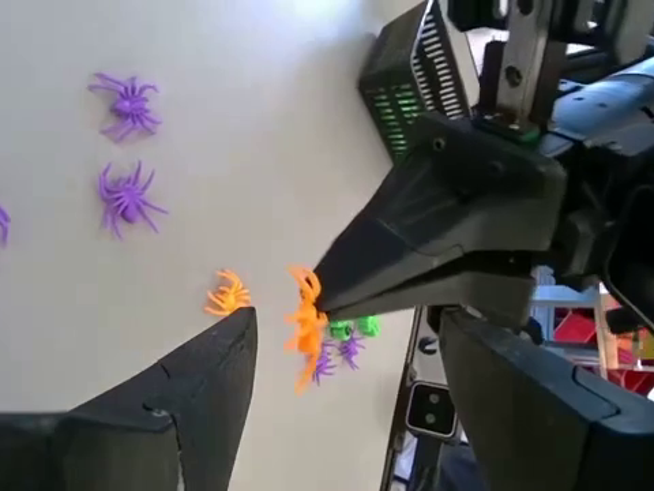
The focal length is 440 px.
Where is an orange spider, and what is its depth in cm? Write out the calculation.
Location: (235, 295)
Edge pixels: (220, 315), (238, 279)
Apparent span = sqrt((238 - 220)**2 + (315 - 279)**2) = 40 px
Physical span ~ 2.2 cm
Depth = focal length * physical span / apparent span = 440 * 2.2 / 40 = 24.2 cm
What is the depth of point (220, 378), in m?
0.074
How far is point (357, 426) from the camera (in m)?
0.347
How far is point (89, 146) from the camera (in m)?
0.177
